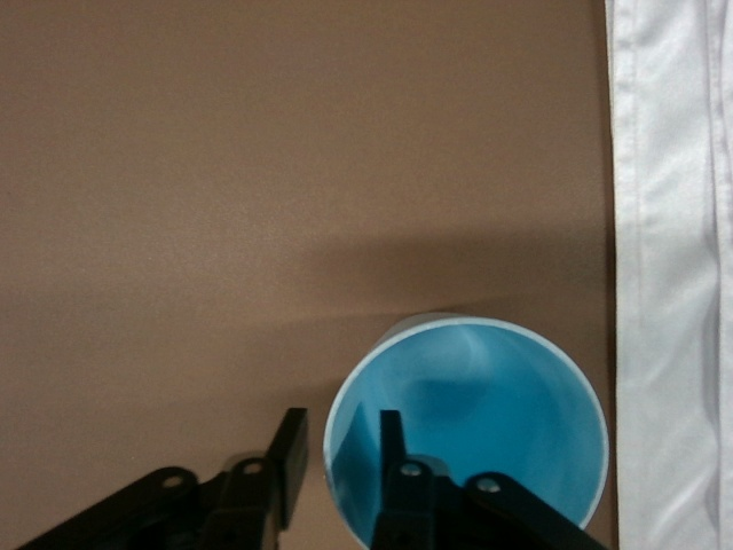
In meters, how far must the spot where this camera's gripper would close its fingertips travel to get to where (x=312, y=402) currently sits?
0.043

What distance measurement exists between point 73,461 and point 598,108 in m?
0.290

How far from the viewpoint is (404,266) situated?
19.9 cm

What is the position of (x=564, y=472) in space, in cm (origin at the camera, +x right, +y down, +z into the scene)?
(5.9, 5.9, 13.5)

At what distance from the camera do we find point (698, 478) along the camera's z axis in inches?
7.78

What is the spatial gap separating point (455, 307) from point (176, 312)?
0.127m

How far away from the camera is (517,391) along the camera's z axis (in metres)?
0.178

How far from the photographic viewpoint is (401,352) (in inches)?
7.86

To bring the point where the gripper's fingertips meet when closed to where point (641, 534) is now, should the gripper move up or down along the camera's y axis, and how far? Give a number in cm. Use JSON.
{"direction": "down", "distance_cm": 5.4}

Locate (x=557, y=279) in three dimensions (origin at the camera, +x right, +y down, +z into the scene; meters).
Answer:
(0.083, 0.000, 0.197)

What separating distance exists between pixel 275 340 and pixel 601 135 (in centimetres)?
17.1

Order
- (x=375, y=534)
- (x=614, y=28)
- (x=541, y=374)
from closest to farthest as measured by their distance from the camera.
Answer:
1. (x=375, y=534)
2. (x=541, y=374)
3. (x=614, y=28)

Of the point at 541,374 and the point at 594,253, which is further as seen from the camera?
the point at 594,253

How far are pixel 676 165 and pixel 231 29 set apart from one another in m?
0.204

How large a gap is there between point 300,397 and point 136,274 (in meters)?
0.094

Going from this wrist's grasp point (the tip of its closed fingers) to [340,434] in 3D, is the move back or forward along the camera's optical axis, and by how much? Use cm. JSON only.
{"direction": "back", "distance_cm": 2.9}

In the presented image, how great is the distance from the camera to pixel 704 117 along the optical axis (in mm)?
189

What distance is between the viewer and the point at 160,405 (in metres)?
0.206

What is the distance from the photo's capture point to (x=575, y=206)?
195 millimetres

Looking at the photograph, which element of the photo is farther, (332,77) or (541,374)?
(332,77)

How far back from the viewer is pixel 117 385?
0.206 m

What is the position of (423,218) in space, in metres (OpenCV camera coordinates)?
(0.024, -0.027, 0.197)

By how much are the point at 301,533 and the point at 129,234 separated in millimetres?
160

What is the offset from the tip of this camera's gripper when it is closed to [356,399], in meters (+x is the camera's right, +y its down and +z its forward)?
(0.006, -0.019, -0.004)

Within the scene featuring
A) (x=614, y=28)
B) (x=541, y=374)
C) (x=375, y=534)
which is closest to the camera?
(x=375, y=534)

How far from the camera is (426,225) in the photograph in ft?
0.648

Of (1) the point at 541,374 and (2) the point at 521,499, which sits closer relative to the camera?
(2) the point at 521,499
